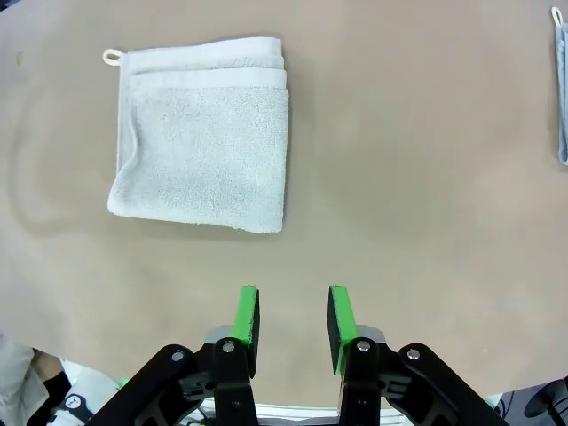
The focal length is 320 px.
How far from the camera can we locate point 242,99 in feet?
0.968

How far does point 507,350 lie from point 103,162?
59.1 cm

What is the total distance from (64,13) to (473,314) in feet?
2.131

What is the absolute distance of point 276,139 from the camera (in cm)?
30.4

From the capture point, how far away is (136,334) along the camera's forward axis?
394mm

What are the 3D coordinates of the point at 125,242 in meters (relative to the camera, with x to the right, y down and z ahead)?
(-0.193, 0.027, 0.354)

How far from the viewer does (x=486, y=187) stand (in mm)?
303

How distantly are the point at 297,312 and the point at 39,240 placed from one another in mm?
379

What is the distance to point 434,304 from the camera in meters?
0.347

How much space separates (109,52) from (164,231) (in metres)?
0.217

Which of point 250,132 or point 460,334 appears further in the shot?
point 460,334

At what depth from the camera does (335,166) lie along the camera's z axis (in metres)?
0.311

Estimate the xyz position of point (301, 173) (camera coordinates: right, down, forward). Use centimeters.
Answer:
(1.5, -4.6, 31.6)

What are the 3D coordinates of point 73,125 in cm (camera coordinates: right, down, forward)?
(-25.7, -11.5, 31.8)

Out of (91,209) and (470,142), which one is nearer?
(470,142)

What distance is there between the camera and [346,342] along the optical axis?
0.108 meters

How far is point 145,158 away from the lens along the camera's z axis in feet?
1.057

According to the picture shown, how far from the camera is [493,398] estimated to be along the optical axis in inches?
21.05

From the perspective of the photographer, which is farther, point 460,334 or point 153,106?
point 460,334

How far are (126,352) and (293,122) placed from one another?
393 mm

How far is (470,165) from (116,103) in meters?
0.390
